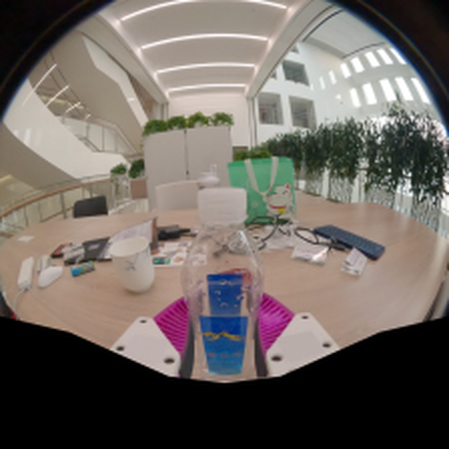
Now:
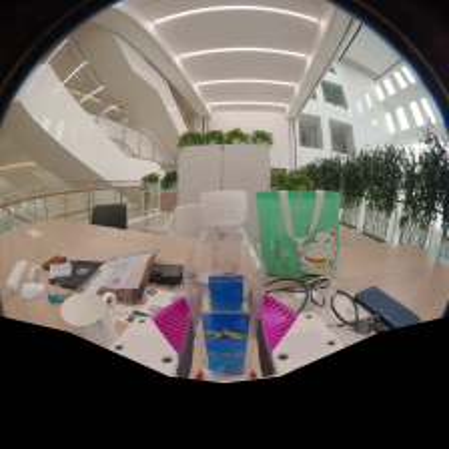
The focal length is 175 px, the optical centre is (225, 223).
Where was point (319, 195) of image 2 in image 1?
[274, 159]
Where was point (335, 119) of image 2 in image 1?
[296, 95]
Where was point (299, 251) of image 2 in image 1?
[264, 201]
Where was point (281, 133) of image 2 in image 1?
[241, 112]
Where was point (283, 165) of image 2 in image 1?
[244, 143]
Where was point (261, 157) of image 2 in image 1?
[223, 137]
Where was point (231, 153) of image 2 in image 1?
[194, 136]
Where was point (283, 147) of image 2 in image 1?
[243, 125]
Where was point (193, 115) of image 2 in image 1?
[152, 103]
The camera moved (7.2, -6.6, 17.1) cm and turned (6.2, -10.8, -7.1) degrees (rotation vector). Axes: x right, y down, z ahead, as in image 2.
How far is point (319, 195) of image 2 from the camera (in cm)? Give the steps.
In image 1: (274, 159)
Lens distortion: too large to triangulate
Estimated depth ≈ 41.6 cm
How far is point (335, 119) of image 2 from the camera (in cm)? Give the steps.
In image 1: (296, 95)
Lens distortion: too large to triangulate
Estimated depth ≈ 497.2 cm
